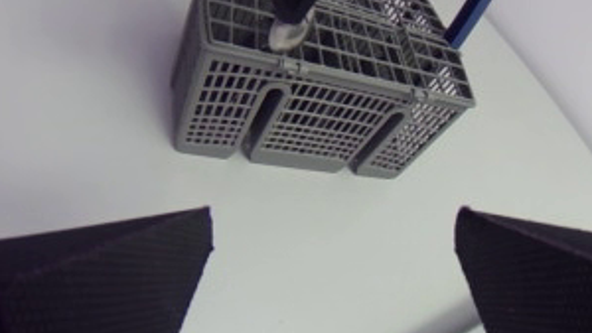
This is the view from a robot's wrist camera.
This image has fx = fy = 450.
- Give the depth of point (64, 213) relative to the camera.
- ~28.5 cm
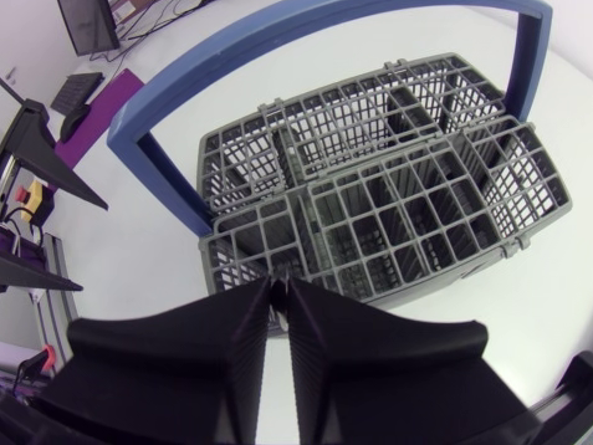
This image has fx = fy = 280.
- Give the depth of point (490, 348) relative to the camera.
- ~18.7 cm
